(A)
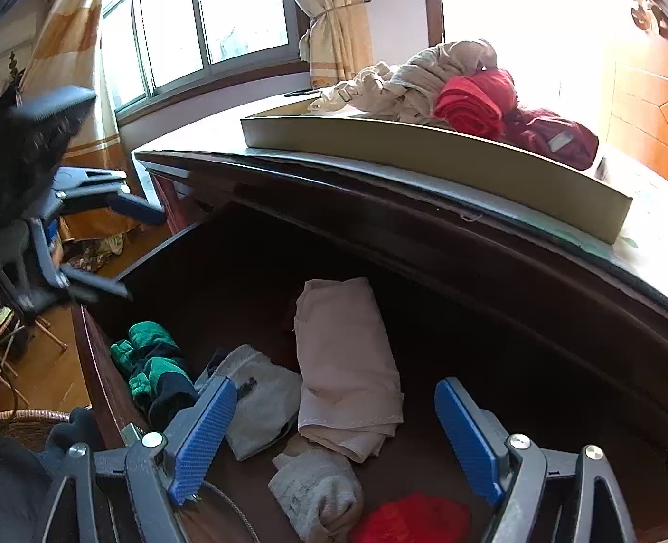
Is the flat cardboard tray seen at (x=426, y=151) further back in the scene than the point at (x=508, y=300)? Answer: Yep
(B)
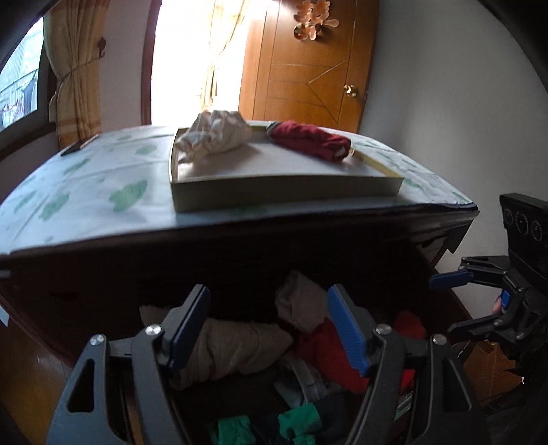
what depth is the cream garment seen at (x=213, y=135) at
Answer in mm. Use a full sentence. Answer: From the lens, the cream garment seen at (x=213, y=135) is about 217 millimetres away.
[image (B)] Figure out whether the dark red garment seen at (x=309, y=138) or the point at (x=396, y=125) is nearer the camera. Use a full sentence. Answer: Between the point at (x=396, y=125) and the dark red garment seen at (x=309, y=138), the one closer to the camera is the dark red garment seen at (x=309, y=138).
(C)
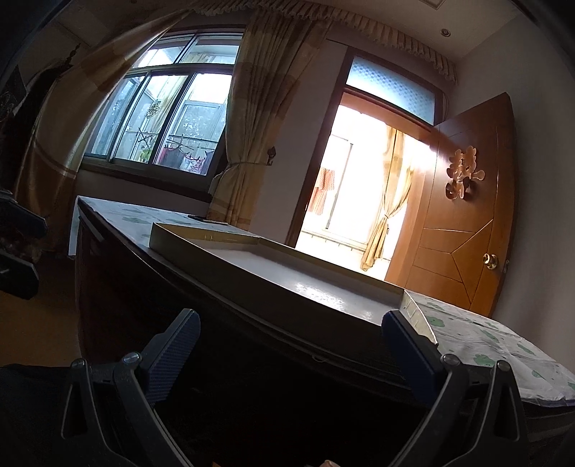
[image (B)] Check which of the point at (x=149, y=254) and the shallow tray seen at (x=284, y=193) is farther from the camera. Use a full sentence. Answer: Between the point at (x=149, y=254) and the shallow tray seen at (x=284, y=193), the one lying at greater depth is the shallow tray seen at (x=284, y=193).
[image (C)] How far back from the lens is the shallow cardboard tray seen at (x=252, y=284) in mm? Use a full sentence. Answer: From where the picture was taken, the shallow cardboard tray seen at (x=252, y=284) is about 136 millimetres away.
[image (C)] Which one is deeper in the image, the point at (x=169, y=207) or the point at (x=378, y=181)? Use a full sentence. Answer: Measured from the camera, the farther of the point at (x=378, y=181) and the point at (x=169, y=207) is the point at (x=378, y=181).
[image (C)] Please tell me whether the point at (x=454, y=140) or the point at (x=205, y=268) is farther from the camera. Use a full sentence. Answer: Of the point at (x=454, y=140) and the point at (x=205, y=268), the one with the larger depth is the point at (x=454, y=140).
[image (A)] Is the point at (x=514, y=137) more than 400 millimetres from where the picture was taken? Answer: Nope
